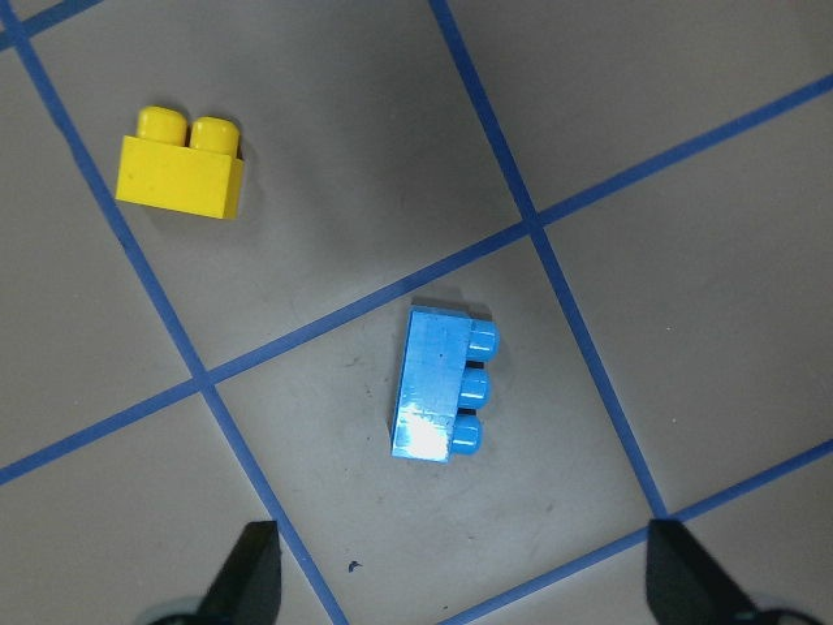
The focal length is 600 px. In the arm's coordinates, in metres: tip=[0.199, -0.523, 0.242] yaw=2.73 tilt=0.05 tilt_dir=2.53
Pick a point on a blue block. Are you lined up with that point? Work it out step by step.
Blue block: pixel (444, 339)
Where the gripper would land: (426, 365)
Offset right in the picture ≈ 0.012 m
Offset up in the picture ≈ 0.016 m
Picture right, in the arm's axes = (cos(yaw), sin(yaw)) = (cos(2.73), sin(2.73)) = (-0.916, 0.400)
Picture up, in the arm's axes = (-sin(yaw), cos(yaw)) = (-0.400, -0.916)
Move = offset right × picture right + offset up × picture up = 0.012 × (-0.916, 0.400) + 0.016 × (-0.400, -0.916) = (-0.017, -0.010) m
Goal = tip + move = (0.199, -0.523) + (-0.017, -0.010) = (0.182, -0.533) m
Distance to move = √((-0.017)² + (-0.010)²) = 0.01972 m
Lined up (within 0.02 m)? 0.01972 < 0.02, so yes
